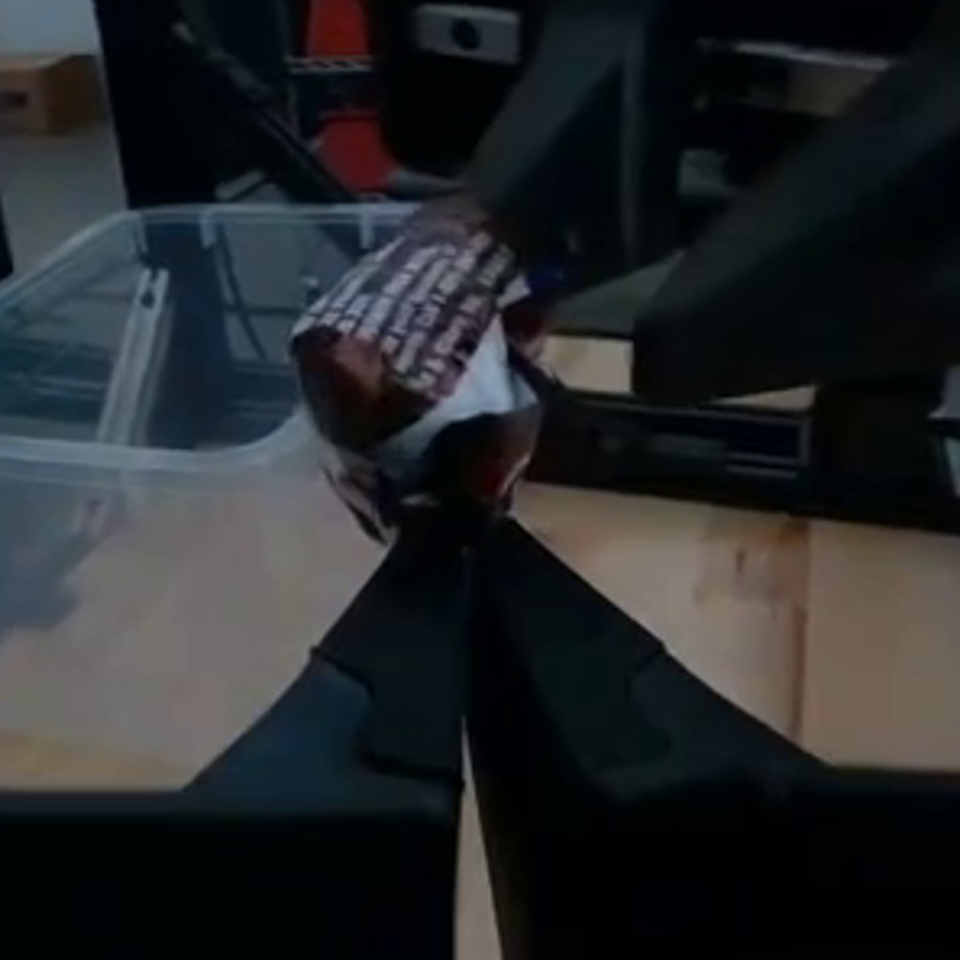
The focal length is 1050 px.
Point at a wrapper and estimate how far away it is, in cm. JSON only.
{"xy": [421, 341], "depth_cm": 10.4}
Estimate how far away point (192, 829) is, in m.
0.035
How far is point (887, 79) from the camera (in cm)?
12.3
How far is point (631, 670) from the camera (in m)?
0.071
